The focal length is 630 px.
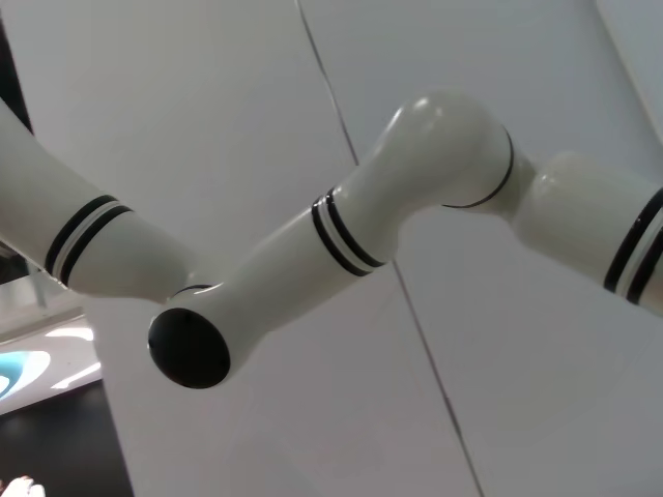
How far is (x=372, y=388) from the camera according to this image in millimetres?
838

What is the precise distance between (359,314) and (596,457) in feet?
1.157

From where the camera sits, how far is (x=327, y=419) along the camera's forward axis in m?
0.835

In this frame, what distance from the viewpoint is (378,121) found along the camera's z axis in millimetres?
875

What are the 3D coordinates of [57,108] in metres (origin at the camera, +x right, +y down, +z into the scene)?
(-0.407, -0.206, 0.917)

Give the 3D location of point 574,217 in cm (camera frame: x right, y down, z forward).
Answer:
(15.0, -2.0, 40.0)

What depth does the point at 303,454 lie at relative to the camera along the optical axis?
0.831 m

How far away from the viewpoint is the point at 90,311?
0.866 m

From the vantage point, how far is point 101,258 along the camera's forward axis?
463mm

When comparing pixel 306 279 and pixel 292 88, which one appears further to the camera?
pixel 292 88

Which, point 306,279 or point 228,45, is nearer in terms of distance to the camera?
point 306,279

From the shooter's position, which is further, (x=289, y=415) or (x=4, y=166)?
(x=289, y=415)

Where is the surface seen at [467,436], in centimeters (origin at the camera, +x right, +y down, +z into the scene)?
(16.9, 24.4, 82.5)

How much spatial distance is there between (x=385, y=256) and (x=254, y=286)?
0.095 m

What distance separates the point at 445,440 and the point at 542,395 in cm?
14.0

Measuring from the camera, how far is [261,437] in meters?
0.836

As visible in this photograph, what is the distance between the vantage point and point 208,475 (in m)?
0.832

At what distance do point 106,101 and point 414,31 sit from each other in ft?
1.481

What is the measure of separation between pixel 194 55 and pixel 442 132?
61.8 cm

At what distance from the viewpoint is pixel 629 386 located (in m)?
0.820

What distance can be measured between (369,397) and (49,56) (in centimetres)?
67.7
